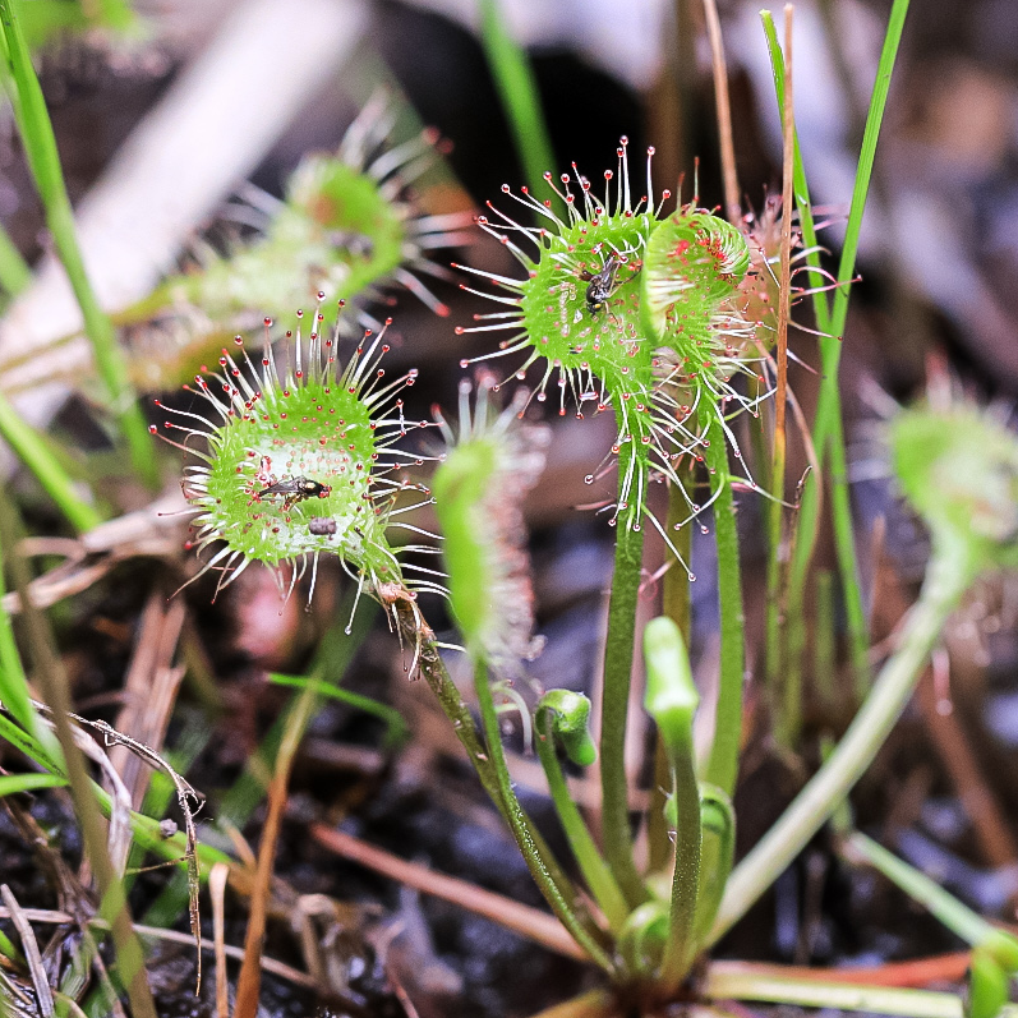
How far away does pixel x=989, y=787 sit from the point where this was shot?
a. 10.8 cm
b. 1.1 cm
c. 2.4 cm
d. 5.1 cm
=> a.
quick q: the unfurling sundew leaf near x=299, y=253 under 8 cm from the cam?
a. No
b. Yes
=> a.
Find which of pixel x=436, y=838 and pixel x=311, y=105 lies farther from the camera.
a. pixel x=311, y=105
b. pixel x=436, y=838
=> a.
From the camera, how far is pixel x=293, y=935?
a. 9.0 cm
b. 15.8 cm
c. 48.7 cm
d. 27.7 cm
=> a.
